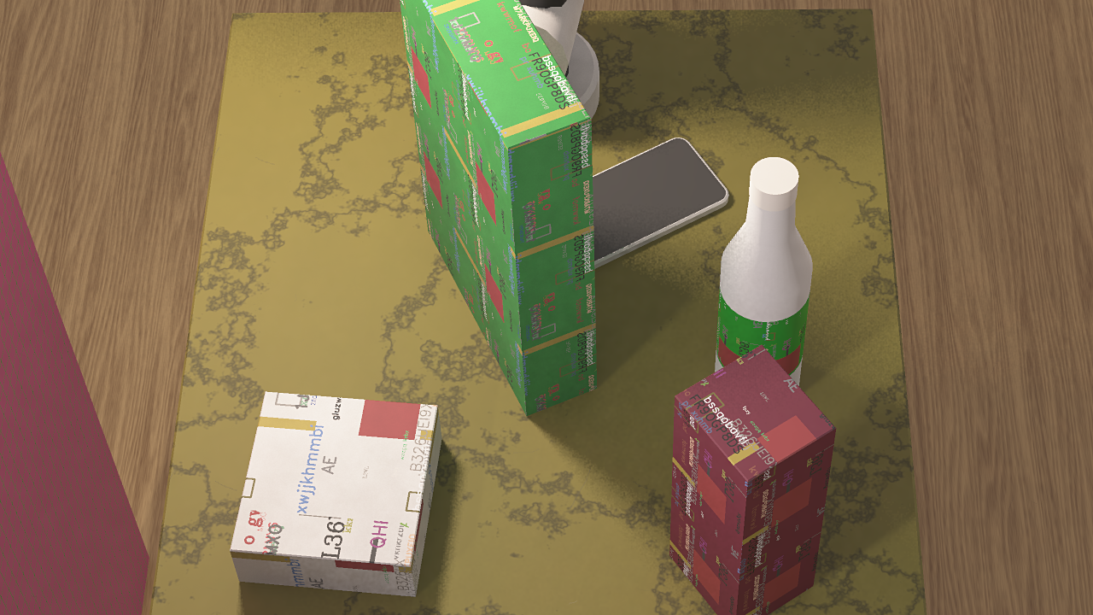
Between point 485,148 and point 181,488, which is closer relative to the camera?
point 485,148

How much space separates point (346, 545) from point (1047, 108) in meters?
1.715

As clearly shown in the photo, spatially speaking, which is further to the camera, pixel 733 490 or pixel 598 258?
pixel 598 258

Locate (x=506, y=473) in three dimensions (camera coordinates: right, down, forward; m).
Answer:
(-0.027, 0.115, 1.515)

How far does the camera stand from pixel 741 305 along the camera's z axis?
4.712 ft

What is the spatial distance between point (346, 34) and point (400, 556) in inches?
19.90

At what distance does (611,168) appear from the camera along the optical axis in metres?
1.657

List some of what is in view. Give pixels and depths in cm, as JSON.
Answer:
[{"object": "phone", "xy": [651, 197], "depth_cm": 164.0}, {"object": "box", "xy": [337, 494], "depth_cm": 145.9}]

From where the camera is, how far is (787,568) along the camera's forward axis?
1408mm

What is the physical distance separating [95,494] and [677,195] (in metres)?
0.906

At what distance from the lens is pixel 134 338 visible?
2.728 m

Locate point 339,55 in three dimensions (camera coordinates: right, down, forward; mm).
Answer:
(-165, -201, 1743)

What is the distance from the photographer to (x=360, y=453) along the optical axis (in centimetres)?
147.7

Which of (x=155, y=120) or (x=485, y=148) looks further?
(x=155, y=120)

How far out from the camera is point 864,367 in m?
1.556

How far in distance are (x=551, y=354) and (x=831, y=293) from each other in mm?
232

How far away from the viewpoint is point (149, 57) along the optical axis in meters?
2.999

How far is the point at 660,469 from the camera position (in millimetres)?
1513
